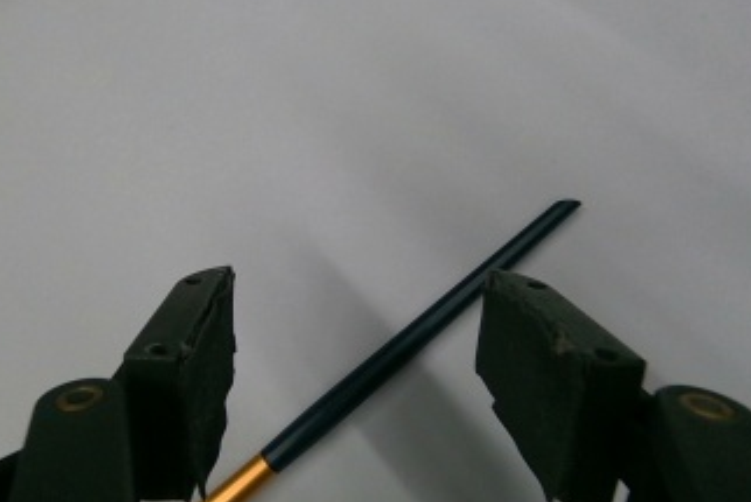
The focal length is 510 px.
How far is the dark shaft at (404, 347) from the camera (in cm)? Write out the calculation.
Actual size ≈ 10.8 cm
Opposite edges: (269, 461), (577, 204)
Size in pixels = √((577 − 269)² + (461 − 204)²) = 401 px
Distance = focal length × actual size / size in pixels = 510 × 10.8 / 401 = 13.7 cm
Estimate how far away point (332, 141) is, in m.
0.161
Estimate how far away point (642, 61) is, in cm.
14.8
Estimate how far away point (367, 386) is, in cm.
13.4
